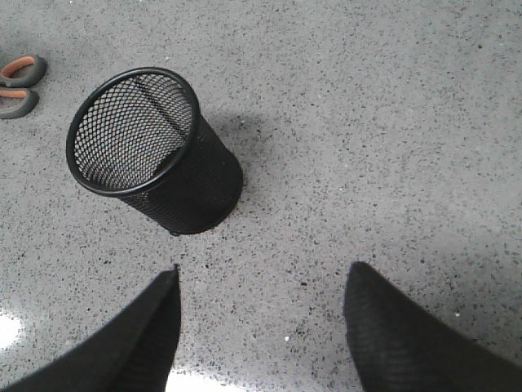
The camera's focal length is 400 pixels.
**Question:** Would a move to the left bring the gripper in line with the scissors? (yes/no)
**Answer:** Yes.

**Question:** For the hand to aim right at the scissors, up or down according to its camera? Tell me briefly.
**Answer:** Move up in the image.

**Question:** how far do the fingers have to go forward to get to the scissor handle at (37,73)
Measure in centimeters. Tell me briefly.
**Answer:** About 34.5 centimeters, forward only.

**Question:** Along the gripper's axis, how far is the scissors ahead of the jaws, in centimeters? Tell me briefly.
**Answer:** The scissors are 32.9 centimeters ahead.

**Question:** How far should the hand move laterally to line up with the scissor handle at (37,73), in centimeters? Tell me briefly.
**Answer:** Just about 23.5 centimeters left.

